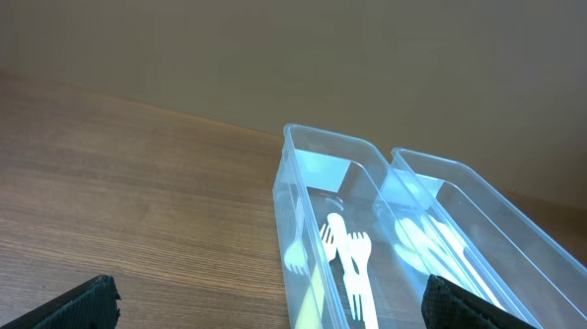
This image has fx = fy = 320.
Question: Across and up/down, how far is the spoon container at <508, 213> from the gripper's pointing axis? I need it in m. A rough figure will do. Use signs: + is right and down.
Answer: 0.30, 0.14

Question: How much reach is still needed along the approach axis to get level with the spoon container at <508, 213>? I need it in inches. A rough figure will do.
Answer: 11

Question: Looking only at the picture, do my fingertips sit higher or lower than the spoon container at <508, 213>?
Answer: lower

